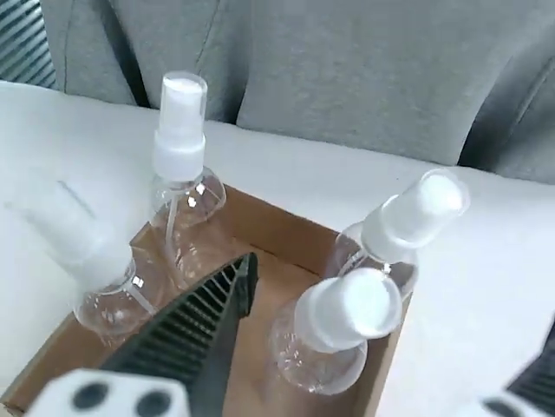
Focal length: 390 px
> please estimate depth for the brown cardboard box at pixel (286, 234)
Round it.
About 26 centimeters
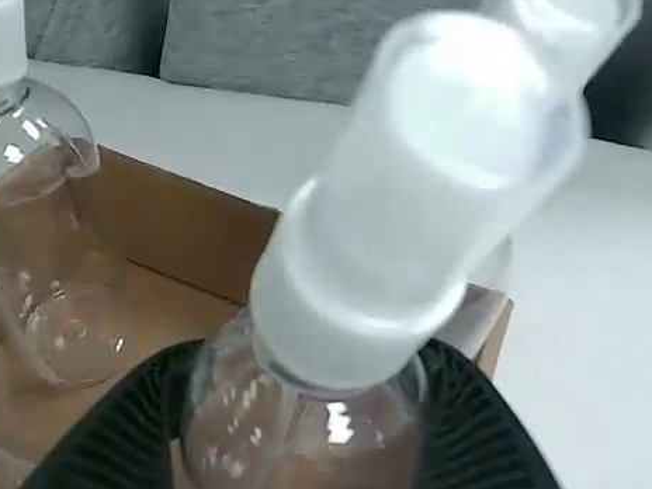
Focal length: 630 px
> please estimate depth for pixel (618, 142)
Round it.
About 31 centimeters
